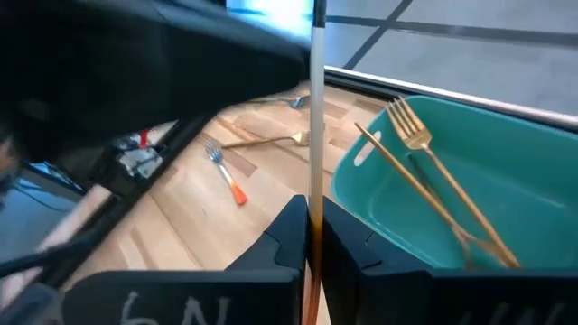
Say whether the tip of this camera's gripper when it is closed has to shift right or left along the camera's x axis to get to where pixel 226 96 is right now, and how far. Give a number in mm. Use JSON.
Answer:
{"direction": "left", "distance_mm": 28}

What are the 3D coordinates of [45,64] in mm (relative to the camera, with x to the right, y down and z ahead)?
(-65, -26, 78)

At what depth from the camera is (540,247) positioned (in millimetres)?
255

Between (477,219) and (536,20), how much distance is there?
163.6 cm

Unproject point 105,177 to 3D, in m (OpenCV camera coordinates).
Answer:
(-0.337, 0.029, 0.542)

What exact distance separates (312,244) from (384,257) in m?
0.034

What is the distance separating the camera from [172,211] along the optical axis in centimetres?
52.1

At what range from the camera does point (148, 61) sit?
7.9 cm

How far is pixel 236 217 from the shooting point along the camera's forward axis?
1.461 feet

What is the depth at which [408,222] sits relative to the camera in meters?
0.321

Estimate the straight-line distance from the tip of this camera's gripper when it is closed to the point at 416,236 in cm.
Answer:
24.3

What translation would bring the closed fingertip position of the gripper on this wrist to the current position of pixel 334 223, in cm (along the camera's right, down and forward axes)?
(0.3, -0.1, -2.7)

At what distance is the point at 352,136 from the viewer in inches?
16.75

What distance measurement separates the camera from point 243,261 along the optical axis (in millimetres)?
61

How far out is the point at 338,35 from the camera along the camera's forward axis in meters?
2.030

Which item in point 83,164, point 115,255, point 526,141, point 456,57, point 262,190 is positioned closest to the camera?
point 526,141

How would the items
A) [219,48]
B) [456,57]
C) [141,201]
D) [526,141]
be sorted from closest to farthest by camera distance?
[219,48]
[526,141]
[141,201]
[456,57]

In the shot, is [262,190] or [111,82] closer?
[111,82]

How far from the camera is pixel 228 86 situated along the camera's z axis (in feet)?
0.267

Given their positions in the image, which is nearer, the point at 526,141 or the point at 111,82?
the point at 111,82

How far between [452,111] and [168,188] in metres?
0.487

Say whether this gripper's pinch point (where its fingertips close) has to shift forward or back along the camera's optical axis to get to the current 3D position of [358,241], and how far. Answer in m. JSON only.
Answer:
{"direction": "back", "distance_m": 0.038}

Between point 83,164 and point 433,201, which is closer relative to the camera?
point 433,201

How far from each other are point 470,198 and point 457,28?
163.1 cm

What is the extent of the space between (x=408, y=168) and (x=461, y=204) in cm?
7.1

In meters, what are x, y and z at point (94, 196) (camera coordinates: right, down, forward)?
(-0.446, 0.080, 0.676)

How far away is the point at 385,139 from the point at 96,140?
300mm
